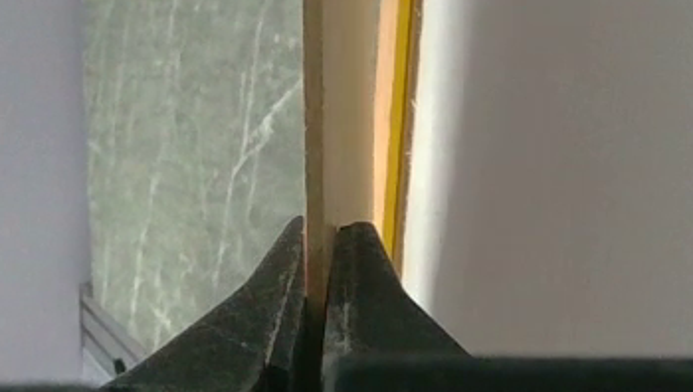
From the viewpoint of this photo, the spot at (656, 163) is 33.6cm away.
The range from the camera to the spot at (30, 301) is 95.7cm.
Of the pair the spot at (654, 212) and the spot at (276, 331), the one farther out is the spot at (654, 212).
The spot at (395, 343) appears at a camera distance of 8.9cm.
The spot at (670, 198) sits 33.3cm from the camera.
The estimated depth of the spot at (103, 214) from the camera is 90.1cm.
